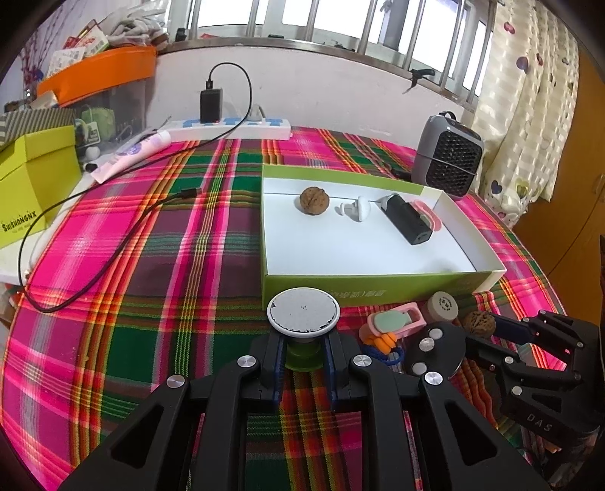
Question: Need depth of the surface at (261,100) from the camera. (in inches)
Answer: Approx. 18.1 inches.

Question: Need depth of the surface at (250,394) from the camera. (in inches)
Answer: Approx. 2.6 inches.

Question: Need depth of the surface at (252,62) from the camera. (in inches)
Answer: Approx. 15.2 inches.

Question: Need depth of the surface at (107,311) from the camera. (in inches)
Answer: Approx. 4.7 inches.

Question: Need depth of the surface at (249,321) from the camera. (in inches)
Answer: Approx. 5.5 inches.

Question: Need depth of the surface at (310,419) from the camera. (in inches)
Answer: Approx. 4.1 inches.

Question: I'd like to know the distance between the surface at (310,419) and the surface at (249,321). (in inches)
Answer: Approx. 2.8 inches.

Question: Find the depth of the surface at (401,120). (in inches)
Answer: Approx. 20.9 inches.

